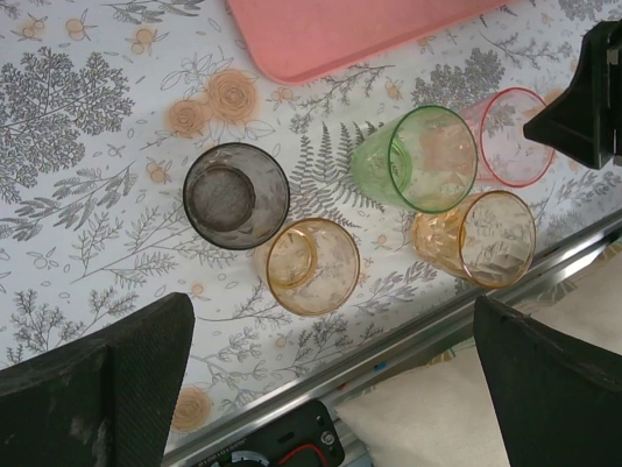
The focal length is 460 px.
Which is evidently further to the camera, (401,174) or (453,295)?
(453,295)

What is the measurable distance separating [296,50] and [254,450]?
1.157 feet

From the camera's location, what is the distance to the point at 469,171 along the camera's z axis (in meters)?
0.37

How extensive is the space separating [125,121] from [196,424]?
257mm

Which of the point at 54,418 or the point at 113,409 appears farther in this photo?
the point at 113,409

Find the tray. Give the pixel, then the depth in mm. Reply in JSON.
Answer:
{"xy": [355, 13], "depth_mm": 415}

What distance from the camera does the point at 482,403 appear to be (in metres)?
0.34

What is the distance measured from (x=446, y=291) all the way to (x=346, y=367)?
0.13 metres

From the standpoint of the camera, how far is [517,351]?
11.5 cm

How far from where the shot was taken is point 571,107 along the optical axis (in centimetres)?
33.0

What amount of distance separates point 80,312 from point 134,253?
0.197 ft

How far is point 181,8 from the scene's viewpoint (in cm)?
36.8

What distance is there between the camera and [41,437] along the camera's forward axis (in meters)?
0.07

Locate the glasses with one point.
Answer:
(315, 267)

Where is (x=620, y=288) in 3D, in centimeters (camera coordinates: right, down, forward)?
(29.3, 5.2, 41.6)

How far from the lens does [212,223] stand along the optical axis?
0.38 m

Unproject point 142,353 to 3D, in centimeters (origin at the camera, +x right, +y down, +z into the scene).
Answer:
(-3.9, 2.8, 10.6)

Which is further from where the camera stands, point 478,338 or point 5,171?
point 5,171

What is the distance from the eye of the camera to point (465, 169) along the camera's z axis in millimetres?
373
